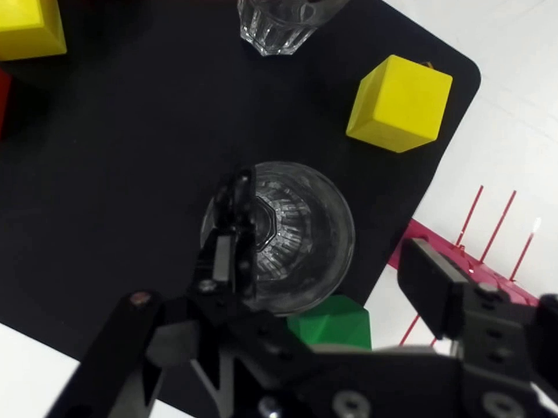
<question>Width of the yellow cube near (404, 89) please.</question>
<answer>Approx. 6.5 centimeters</answer>
